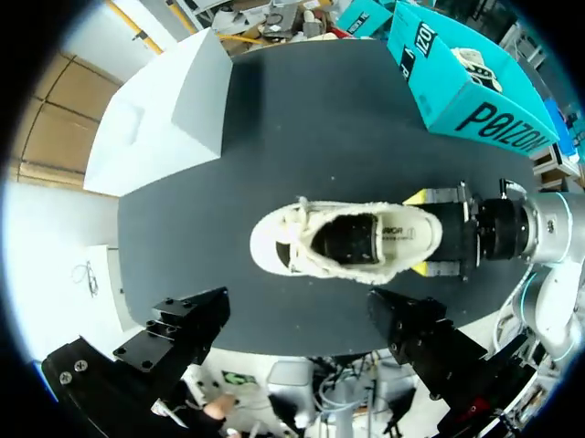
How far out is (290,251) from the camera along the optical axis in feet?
0.74

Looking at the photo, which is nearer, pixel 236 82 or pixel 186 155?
pixel 186 155

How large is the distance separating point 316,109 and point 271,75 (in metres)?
0.15

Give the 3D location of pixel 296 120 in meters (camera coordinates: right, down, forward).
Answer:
(-0.002, -0.180, 0.302)

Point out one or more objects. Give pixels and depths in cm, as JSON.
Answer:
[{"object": "shoe", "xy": [343, 239], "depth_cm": 21.8}]

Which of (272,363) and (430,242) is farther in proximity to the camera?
(272,363)

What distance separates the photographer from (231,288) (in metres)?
0.30

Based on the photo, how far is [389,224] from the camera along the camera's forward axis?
0.805 ft

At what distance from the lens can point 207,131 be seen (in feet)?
0.90

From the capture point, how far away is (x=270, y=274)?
0.29 metres

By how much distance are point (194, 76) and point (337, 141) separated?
0.27 meters

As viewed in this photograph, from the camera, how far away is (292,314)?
0.922 ft

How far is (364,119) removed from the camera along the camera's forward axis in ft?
0.93

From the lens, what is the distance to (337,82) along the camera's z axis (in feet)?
0.97

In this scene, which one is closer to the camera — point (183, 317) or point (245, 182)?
point (183, 317)

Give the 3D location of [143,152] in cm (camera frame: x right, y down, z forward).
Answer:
(-25.1, -11.6, 22.2)

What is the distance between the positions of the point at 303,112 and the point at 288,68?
14.0 centimetres

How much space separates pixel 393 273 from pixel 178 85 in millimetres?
374
